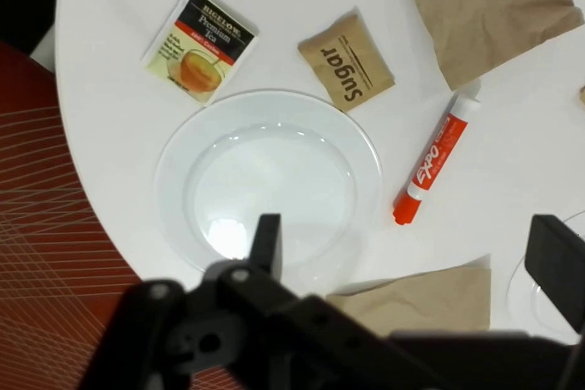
After flipping this image so left swaps with right, is the tea packet at pixel (x=200, y=45) on the left or right?
A: left
B: right
B
To keep a tool well away from the tea packet at pixel (x=200, y=45), on which side of the sugar packet at pixel (x=345, y=61) should it wait, right or left in the image?
A: right
B: left
A
